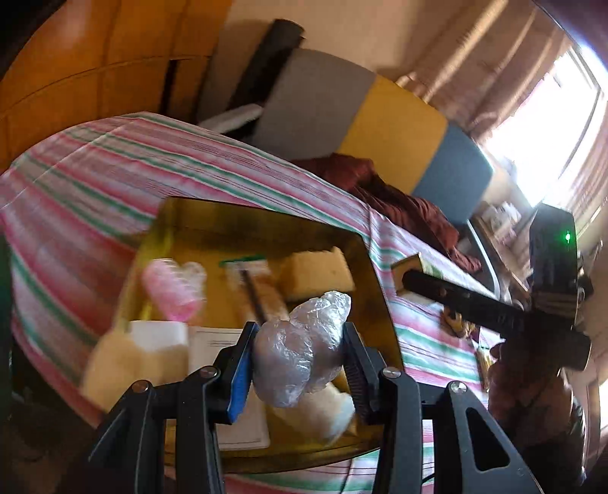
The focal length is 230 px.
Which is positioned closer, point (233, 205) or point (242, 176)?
point (233, 205)

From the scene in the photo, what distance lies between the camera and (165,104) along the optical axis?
777 millimetres

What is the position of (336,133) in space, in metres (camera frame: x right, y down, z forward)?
(0.160, -0.554, 0.857)

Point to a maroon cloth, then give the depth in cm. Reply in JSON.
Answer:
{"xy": [410, 205], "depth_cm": 61.0}

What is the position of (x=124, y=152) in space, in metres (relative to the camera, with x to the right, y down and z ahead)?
(-0.360, -0.233, 0.342)

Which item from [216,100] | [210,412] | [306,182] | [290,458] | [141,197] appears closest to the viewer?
[210,412]

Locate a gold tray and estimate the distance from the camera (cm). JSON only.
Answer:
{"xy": [213, 217], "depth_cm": 28.3}

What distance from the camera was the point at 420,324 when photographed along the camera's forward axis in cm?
34.3

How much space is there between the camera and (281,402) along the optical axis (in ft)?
0.33

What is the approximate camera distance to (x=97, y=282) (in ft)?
0.64

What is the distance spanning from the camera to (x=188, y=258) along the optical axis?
0.865 feet

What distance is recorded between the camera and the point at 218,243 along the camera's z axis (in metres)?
0.29

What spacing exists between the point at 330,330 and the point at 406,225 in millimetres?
591

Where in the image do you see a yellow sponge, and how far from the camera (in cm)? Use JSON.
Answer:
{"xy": [317, 276], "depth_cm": 25.5}

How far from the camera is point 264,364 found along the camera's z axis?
97 millimetres

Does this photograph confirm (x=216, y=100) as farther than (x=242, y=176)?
Yes

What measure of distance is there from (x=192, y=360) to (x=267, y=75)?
3.725 ft

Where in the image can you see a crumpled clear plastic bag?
(300, 346)

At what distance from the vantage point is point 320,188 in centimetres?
48.3

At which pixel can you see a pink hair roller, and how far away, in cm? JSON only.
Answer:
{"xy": [173, 291], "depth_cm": 19.5}

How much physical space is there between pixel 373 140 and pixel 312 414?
98.9 cm

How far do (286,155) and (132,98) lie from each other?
73.9 centimetres

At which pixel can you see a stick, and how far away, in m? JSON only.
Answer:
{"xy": [251, 287], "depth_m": 0.247}
